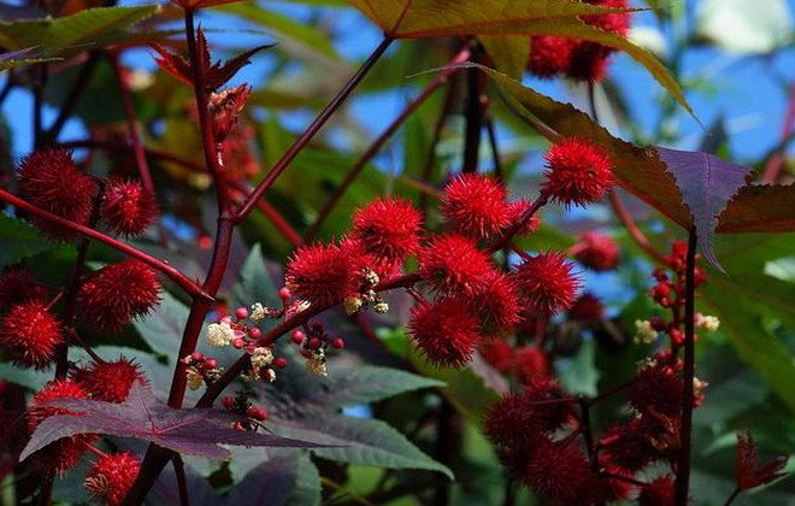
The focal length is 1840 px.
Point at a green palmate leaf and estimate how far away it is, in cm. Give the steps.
Position in the image: (355, 440)
Edge pixels: (271, 418), (452, 474)
Span in the image = sqrt((452 - 271)**2 + (474 - 418)**2) = 189 px
Real span ~ 8.2 cm
Depth = focal length * real span / span in the image = 1840 * 8.2 / 189 = 79.8 cm
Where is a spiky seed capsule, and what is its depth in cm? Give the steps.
Position in the image: (57, 189)
Edge pixels: (36, 152), (76, 235)
Span in the image = sqrt((76 - 36)**2 + (235 - 152)**2) = 92 px
Real span ~ 3.4 cm
Depth = focal length * real span / span in the image = 1840 * 3.4 / 92 = 68.0 cm
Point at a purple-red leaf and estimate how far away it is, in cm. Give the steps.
Position in the image: (154, 427)
Edge pixels: (46, 419), (316, 446)
Span in the image = sqrt((316 - 46)**2 + (446 - 419)**2) = 271 px
Real span ~ 9.2 cm
Depth = focal length * real span / span in the image = 1840 * 9.2 / 271 = 62.5 cm
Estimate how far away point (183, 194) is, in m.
1.180
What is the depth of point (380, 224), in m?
0.646
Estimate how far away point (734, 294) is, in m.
0.920
